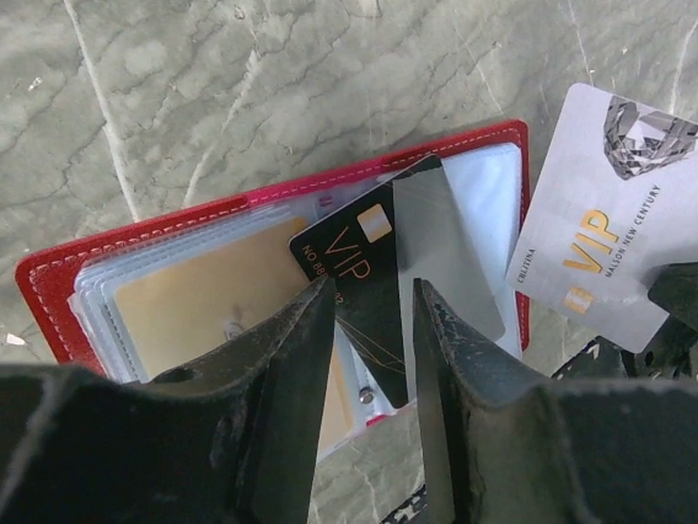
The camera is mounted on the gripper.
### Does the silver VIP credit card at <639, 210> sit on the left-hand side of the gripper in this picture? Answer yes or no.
no

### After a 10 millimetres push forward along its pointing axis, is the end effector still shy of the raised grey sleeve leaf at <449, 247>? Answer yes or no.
yes

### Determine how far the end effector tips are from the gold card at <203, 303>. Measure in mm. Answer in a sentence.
From the fingertips, the distance to the gold card at <203, 303> comes to 56 millimetres.

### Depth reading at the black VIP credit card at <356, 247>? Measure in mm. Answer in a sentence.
By my estimate, the black VIP credit card at <356, 247> is 150 millimetres from the camera.

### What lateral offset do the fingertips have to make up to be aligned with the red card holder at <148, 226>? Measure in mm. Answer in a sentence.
The lateral move that lines the hand up with the red card holder at <148, 226> is 66 millimetres to the left.

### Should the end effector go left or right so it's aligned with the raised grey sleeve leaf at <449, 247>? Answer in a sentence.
In this image, the raised grey sleeve leaf at <449, 247> sits on the gripper's right.

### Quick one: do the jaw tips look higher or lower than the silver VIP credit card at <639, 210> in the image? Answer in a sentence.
In the image, the jaw tips appear lower than the silver VIP credit card at <639, 210>.

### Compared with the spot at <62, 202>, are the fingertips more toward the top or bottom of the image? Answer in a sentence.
The fingertips are closer to the bottom edge than the spot at <62, 202>.

